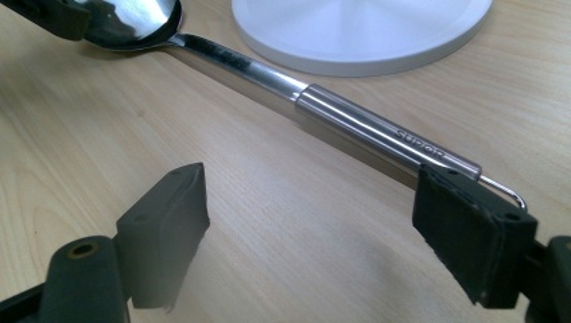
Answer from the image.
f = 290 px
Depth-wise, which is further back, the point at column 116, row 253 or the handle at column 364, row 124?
handle at column 364, row 124
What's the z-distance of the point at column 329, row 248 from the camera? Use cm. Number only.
13.5
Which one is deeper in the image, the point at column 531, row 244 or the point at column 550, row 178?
point at column 550, row 178
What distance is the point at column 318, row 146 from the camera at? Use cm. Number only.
16.8
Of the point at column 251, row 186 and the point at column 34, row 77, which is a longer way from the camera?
point at column 34, row 77
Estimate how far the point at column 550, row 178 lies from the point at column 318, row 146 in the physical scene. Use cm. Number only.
11.3
